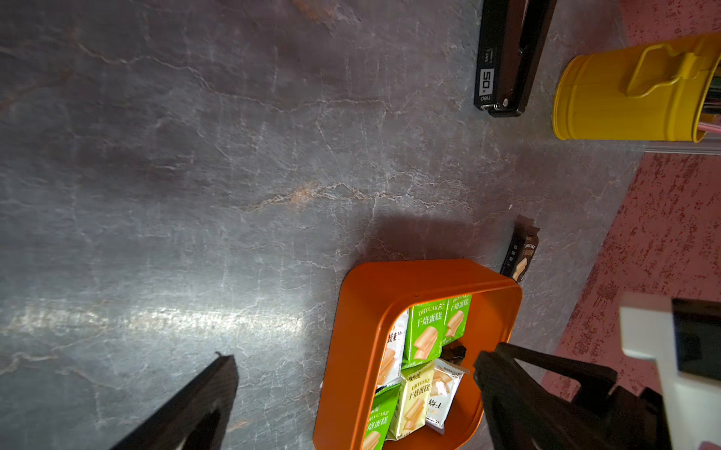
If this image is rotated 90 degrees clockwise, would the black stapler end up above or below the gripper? below
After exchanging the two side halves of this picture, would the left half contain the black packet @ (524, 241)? yes
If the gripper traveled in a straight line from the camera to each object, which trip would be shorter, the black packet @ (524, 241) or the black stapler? the black stapler
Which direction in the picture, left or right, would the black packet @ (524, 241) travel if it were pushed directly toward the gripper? left
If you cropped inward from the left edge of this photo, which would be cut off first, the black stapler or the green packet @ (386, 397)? the green packet
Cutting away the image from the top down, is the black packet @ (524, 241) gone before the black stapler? no
